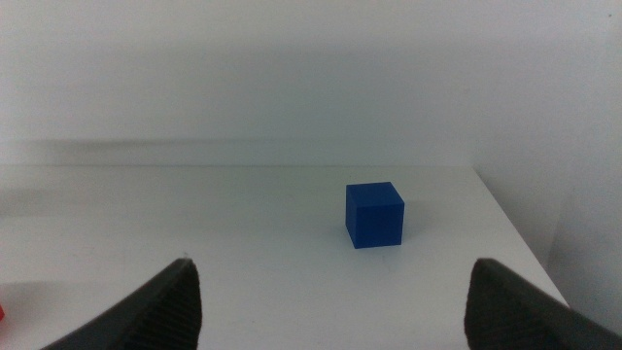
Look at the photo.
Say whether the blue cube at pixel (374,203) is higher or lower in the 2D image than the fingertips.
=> The blue cube at pixel (374,203) is higher in the 2D image.
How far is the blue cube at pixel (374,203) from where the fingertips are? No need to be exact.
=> About 325 mm from the blue cube at pixel (374,203).
